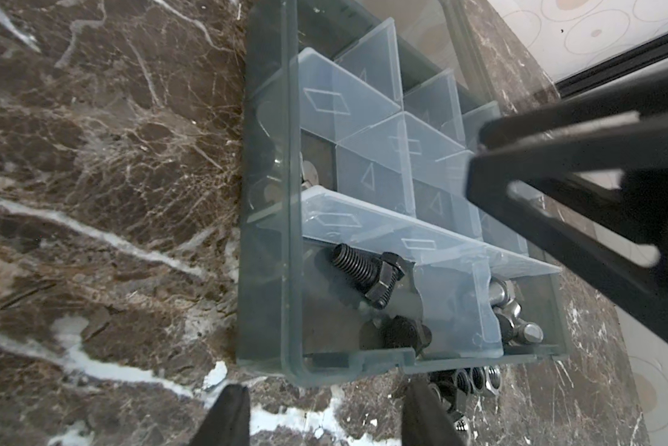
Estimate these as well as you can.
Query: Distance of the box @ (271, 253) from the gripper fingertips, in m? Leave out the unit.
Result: 0.080
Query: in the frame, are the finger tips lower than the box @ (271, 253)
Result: yes
